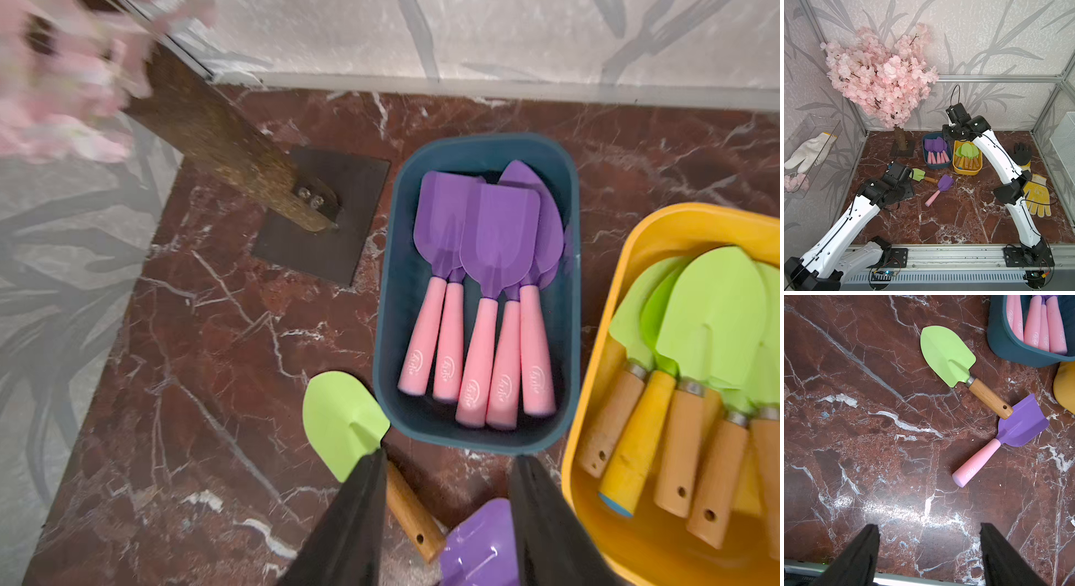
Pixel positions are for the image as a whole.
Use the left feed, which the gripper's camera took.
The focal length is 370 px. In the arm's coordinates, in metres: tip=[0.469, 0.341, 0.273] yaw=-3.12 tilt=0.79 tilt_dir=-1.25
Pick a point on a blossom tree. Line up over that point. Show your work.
Blossom tree: at (16, 58)
Going straight down, the gripper lands at: (524, 405)
Offset right in the image: about -0.168 m
Offset up in the image: about 0.133 m
Image right, in the arm's axes = (cos(yaw), sin(yaw)) = (cos(-3.12), sin(-3.12)) = (-1.000, -0.022)
Image up, in the arm's axes = (-sin(yaw), cos(yaw)) = (0.022, -1.000)
Move = offset right * image right + offset up * image up = -0.168 * (-1.000, -0.022) + 0.133 * (0.022, -1.000) = (0.171, -0.129) m
Target = tip + move = (0.469, 0.341) + (0.171, -0.129) = (0.640, 0.212) m
Length of the move = sqrt(0.171^2 + (-0.129)^2) = 0.214 m
Lined up before the move (within 0.02 m)? 0.214 >= 0.02, so no
